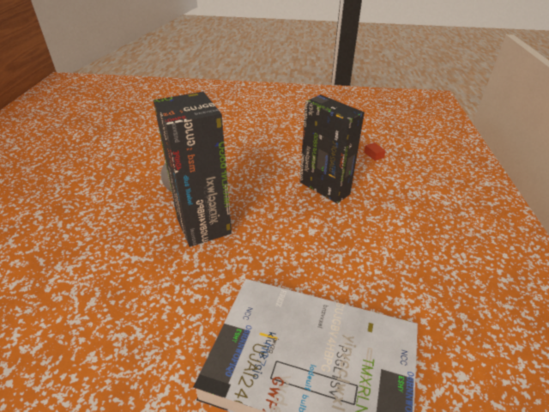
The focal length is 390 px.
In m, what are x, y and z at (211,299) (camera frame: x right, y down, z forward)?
(-0.083, 0.125, 0.513)

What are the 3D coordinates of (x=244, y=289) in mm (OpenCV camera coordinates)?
(-38, 106, 488)

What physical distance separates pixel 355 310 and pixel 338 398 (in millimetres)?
110

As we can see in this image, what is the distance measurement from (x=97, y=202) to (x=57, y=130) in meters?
0.301

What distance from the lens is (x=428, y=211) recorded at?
25.85 inches

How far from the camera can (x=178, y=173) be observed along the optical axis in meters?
0.501

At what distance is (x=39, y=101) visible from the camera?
0.964 meters

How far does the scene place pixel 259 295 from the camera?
481 mm

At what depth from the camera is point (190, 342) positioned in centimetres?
46.5

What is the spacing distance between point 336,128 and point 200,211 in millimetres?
242

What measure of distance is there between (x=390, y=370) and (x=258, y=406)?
14.4 centimetres

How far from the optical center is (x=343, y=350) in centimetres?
42.5

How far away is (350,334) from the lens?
44.0cm

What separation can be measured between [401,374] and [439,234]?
0.917 ft

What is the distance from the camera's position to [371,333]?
0.441 meters

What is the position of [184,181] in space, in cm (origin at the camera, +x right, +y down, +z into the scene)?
(-11.8, -3.2, 51.2)

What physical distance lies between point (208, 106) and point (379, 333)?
34.4 centimetres

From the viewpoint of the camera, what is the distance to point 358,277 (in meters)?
0.543
